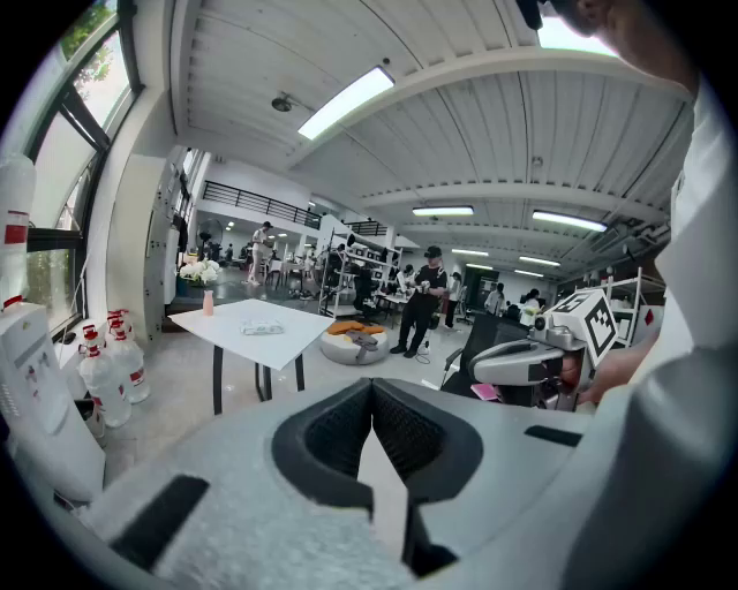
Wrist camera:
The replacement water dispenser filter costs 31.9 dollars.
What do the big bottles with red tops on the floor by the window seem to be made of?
They seem to be made of clear plastic.
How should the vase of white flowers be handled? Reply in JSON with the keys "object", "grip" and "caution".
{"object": "vase of white flowers", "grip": "hold the vase itself, not the blooms", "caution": "keep it upright and move it slowly"}
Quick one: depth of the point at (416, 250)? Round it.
5.3 m
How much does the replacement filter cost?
The replacement filter costs 31.9 dollars.
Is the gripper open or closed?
Closed, tips touching
